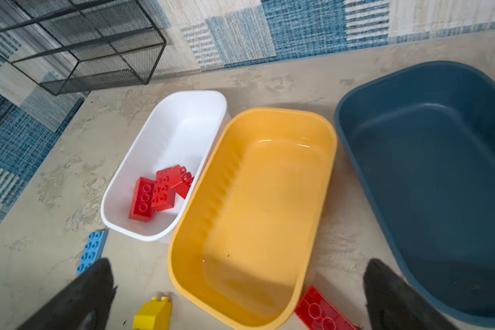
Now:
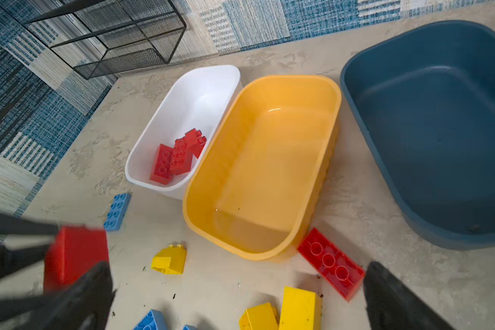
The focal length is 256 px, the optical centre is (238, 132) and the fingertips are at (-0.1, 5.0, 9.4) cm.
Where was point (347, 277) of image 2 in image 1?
out of view
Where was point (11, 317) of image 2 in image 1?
out of view
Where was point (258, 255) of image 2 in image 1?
[254, 329]
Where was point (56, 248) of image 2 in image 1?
out of view
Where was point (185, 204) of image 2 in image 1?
[169, 259]
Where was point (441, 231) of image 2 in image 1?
[446, 308]
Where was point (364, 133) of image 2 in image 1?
[360, 176]
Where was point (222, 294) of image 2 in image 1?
out of view
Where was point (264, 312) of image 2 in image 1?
out of view
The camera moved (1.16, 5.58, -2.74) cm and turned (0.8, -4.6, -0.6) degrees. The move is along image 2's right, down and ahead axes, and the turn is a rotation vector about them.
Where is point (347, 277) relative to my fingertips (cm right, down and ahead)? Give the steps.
Match in image 1: out of view, so can't triangulate
Depth ≈ 25.2 cm
Right of the camera ≈ 10.8 cm
Down from the camera ≈ 13.4 cm
Offset = (right, down, depth) - fingertips = (10.8, 13.4, 25.2) - (-0.1, 5.0, 9.4) = (10.9, 8.4, 15.8) cm
If I closed now, would that point be between the fingertips? no
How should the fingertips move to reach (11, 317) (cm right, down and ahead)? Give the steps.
Match in image 1: out of view, so can't triangulate
Depth ≈ 14.0 cm
Right of the camera ≈ -12.5 cm
Down from the camera ≈ 9.5 cm
Offset = (right, down, depth) - fingertips = (-12.5, 9.5, 14.0) - (-0.1, 5.0, 9.4) = (-12.4, 4.5, 4.6) cm
If I closed now, would that point be between the fingertips? no
